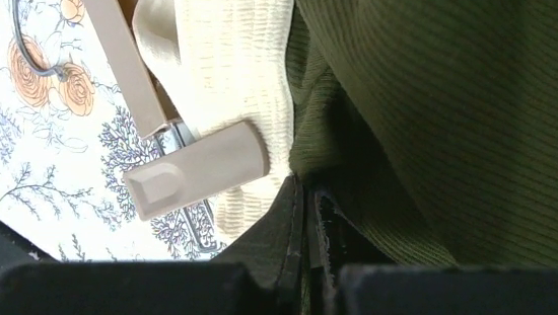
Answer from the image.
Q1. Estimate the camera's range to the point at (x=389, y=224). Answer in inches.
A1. roughly 5.1 inches

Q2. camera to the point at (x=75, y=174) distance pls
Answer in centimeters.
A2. roughly 24.0 centimeters

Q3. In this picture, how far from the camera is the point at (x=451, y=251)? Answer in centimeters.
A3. roughly 12.4 centimeters

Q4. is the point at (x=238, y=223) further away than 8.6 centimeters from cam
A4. yes

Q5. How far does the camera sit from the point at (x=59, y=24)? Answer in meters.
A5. roughly 0.213 meters

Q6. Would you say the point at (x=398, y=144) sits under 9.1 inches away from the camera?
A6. yes

